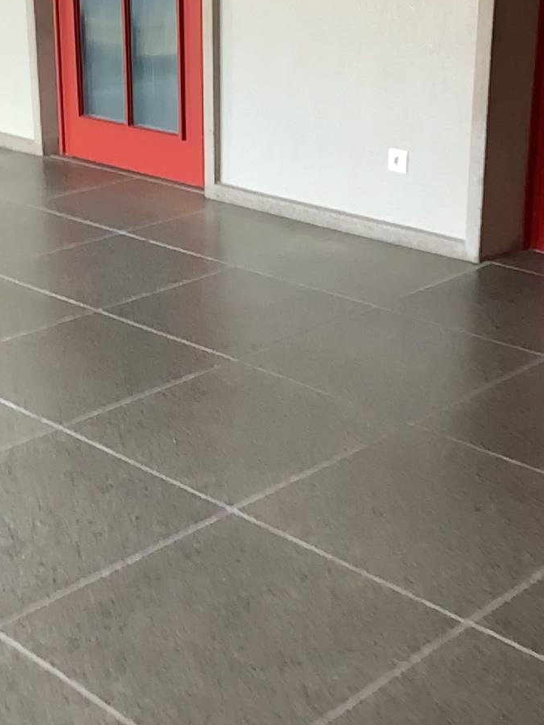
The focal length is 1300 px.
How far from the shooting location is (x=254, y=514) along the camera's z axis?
3.09 meters

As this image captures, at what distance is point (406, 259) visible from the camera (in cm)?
491

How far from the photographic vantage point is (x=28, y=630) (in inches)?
103

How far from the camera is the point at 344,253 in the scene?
495cm

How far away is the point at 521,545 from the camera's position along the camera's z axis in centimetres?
297

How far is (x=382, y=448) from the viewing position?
3.44 meters

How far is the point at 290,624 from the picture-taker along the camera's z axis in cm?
267

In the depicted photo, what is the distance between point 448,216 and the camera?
4.99 metres

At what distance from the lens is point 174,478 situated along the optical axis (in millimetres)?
3259
